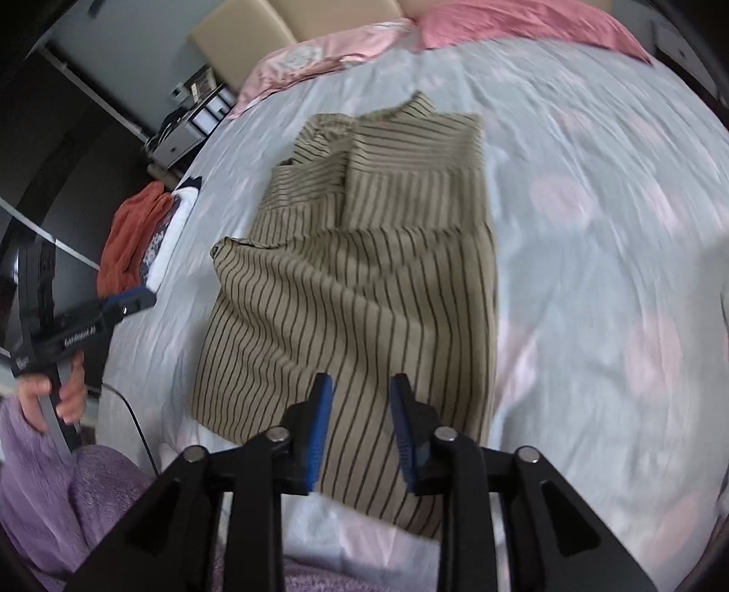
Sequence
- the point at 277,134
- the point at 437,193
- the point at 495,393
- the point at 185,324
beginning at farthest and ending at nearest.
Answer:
the point at 277,134, the point at 185,324, the point at 437,193, the point at 495,393

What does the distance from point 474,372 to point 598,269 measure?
0.150m

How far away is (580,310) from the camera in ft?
0.584

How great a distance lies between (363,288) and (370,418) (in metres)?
0.110

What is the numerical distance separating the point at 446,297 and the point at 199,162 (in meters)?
0.974

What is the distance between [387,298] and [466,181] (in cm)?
15.0

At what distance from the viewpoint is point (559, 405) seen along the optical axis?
6.35 inches

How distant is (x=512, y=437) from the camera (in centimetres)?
17.0

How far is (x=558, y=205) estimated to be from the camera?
0.707ft

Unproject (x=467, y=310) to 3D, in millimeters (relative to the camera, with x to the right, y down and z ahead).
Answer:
(75, 2, 192)

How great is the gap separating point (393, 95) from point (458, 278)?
43.3cm

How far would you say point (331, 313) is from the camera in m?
0.246

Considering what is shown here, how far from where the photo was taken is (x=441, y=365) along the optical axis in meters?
0.195

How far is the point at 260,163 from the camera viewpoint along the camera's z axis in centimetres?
50.0

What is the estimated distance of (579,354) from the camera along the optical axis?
16.7 cm

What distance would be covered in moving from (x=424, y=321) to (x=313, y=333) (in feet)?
0.330

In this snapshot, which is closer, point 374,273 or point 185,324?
point 374,273

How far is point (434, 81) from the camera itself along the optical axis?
38.8 centimetres

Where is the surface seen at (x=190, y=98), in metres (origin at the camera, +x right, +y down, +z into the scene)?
(-1.118, -1.355, 1.169)

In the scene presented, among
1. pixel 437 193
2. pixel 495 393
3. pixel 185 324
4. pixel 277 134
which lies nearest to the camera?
pixel 495 393

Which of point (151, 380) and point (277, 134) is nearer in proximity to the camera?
point (151, 380)

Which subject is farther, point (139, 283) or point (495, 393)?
point (139, 283)

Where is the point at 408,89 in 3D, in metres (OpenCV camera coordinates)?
(0.084, -0.410, 0.407)
